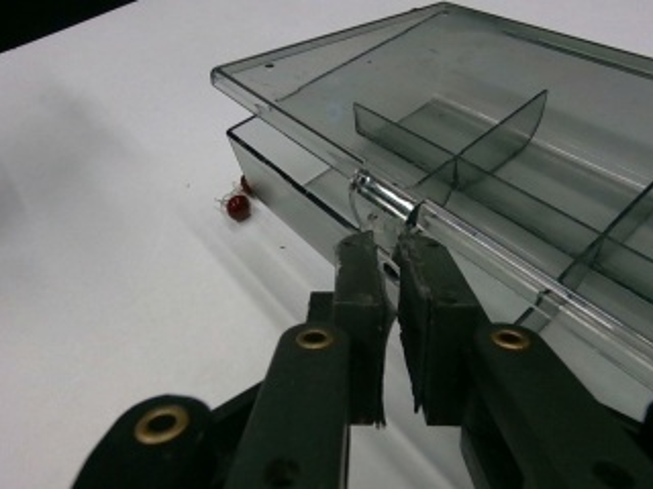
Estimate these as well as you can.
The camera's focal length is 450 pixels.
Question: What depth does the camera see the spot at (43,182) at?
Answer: Approximately 25.3 centimeters.

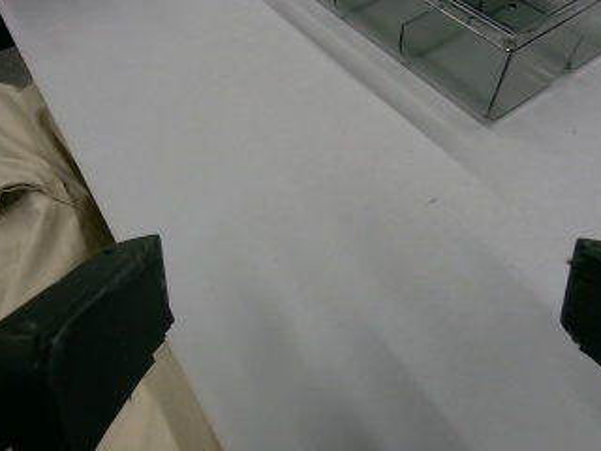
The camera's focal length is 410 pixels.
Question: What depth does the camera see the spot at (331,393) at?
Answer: Approximately 14.2 centimeters.

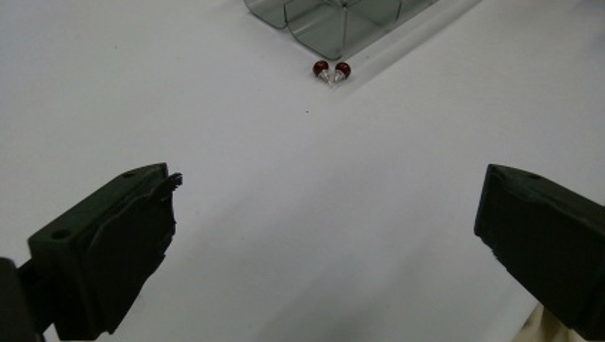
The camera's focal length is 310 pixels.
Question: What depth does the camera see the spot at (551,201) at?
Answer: Approximately 6.8 centimeters.

